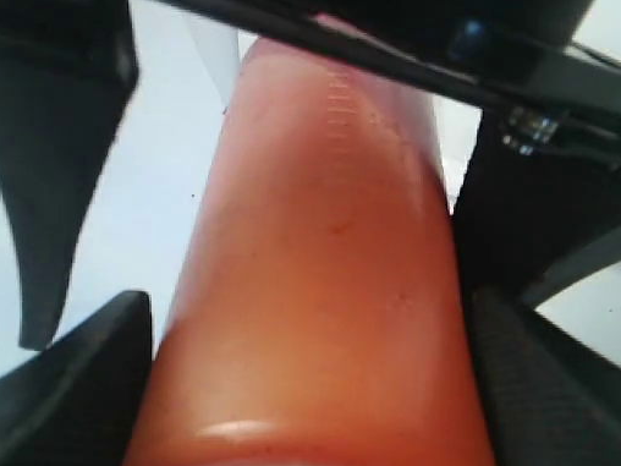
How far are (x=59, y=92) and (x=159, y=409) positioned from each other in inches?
1.90

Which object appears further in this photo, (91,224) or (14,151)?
(91,224)

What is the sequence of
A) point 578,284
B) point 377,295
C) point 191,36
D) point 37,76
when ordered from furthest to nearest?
point 191,36, point 578,284, point 377,295, point 37,76

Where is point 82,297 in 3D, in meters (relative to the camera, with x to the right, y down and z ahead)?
(-0.207, 0.058, 0.553)

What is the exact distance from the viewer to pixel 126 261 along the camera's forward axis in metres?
0.566

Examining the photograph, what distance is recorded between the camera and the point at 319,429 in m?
0.084

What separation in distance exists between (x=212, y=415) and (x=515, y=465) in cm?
5.0

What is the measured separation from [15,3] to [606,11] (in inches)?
10.80

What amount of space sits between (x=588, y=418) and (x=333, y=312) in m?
0.037

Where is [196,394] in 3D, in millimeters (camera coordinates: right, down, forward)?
(-17, 24, 90)

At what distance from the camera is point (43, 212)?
0.310 feet

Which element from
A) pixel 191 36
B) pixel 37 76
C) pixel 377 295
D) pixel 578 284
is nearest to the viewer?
pixel 37 76

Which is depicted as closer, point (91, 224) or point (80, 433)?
point (80, 433)

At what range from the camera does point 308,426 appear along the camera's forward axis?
0.084 m

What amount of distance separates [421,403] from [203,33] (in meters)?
0.496

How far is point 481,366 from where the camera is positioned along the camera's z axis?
11.3 centimetres

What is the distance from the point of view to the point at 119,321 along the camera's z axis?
0.333ft

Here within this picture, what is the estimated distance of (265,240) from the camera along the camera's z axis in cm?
10.5

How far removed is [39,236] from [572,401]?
0.083 meters

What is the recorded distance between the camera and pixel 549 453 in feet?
0.289

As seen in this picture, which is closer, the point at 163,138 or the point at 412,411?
the point at 412,411

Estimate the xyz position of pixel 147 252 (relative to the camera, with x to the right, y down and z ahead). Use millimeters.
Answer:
(-155, 18, 574)

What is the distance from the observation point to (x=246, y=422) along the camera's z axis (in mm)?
85
